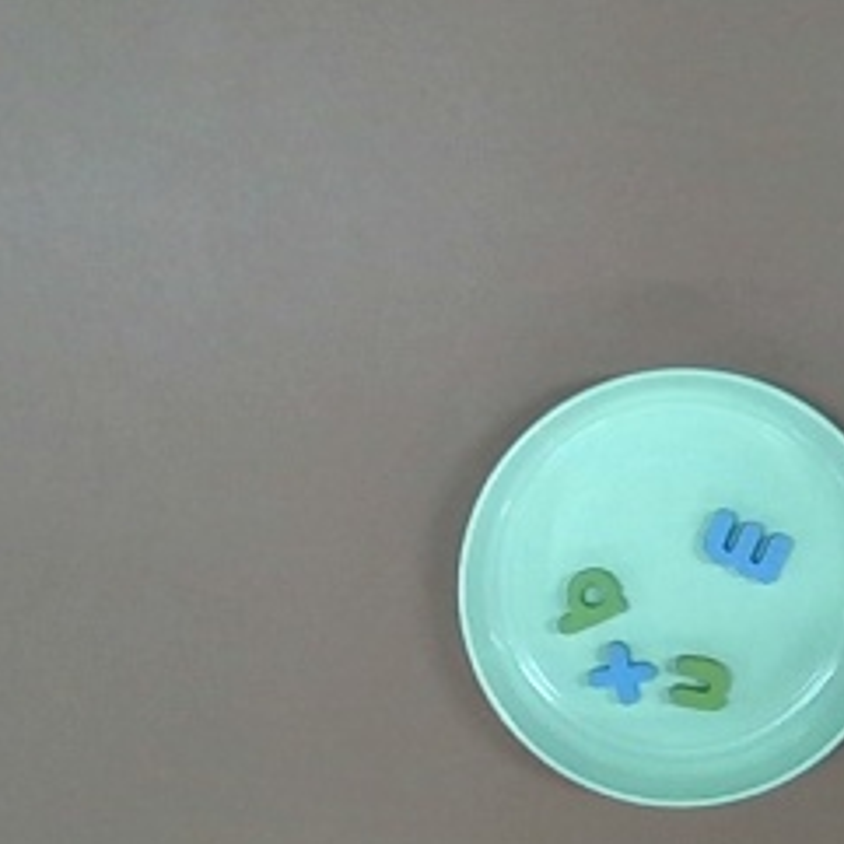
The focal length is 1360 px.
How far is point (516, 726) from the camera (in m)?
0.615
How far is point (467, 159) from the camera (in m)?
0.607
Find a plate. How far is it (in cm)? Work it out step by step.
Pixel: (681, 551)
Edge pixels: (682, 369), (682, 803)
Size in the image = 803 − 369 = 434 px
True size ≈ 19.9 cm
Depth = focal length × true size / size in the image = 1360 × 19.9 / 434 = 62.4 cm
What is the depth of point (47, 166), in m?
0.606
